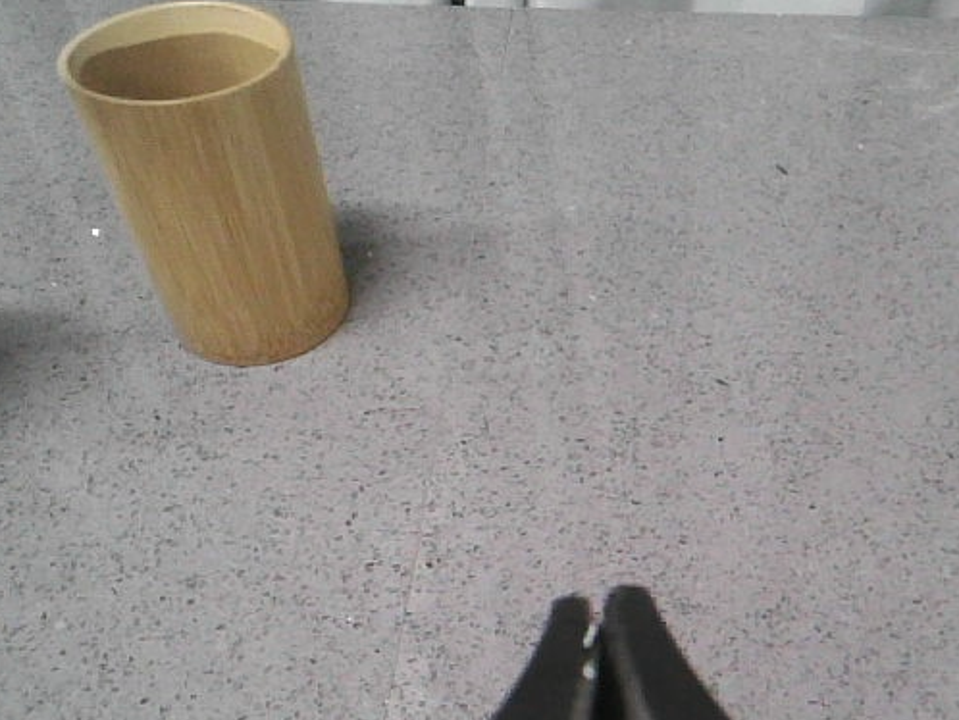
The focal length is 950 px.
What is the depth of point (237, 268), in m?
0.381
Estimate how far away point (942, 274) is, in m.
0.477
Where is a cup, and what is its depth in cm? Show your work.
Location: (174, 76)
Opposite edges: (128, 220), (312, 138)
Size in the image = √((312 - 128)² + (220 - 138)²) = 201 px
Real size ≈ 7.7 cm
Depth = focal length × real size / size in the image = 950 × 7.7 / 201 = 36.4 cm
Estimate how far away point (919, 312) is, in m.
0.456
